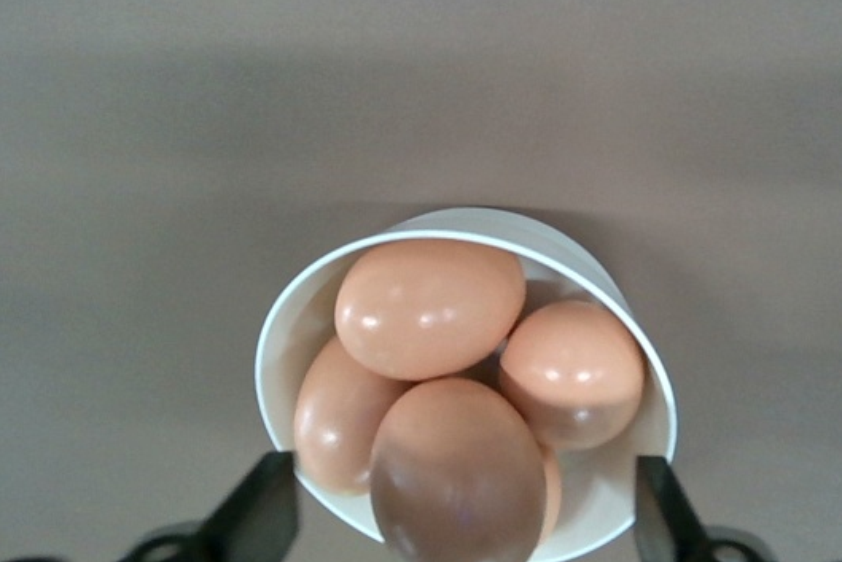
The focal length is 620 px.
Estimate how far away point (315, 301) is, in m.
0.177
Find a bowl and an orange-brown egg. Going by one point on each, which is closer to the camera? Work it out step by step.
Bowl: pixel (597, 476), depth ~ 18.6 cm
Orange-brown egg: pixel (456, 484), depth ~ 14.4 cm
Depths: 14.4 < 18.6
Closer: orange-brown egg
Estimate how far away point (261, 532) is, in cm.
13.0
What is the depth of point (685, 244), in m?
0.187
